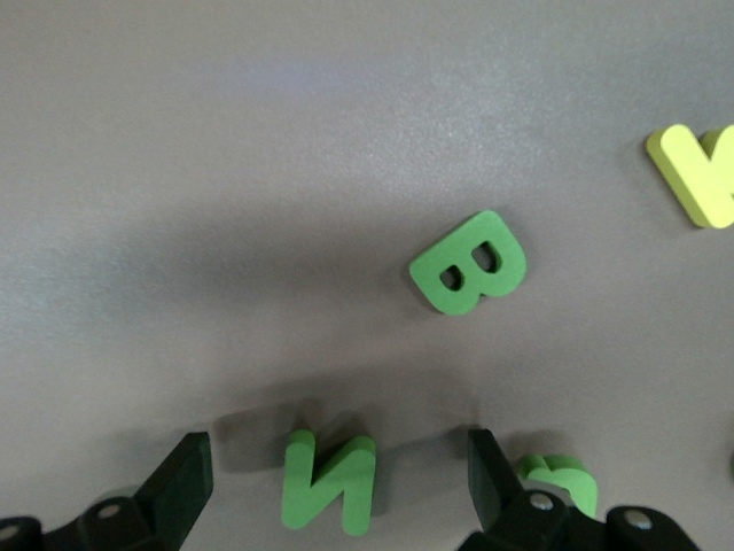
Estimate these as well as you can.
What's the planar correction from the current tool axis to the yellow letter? 103 millimetres to the right and 93 millimetres up
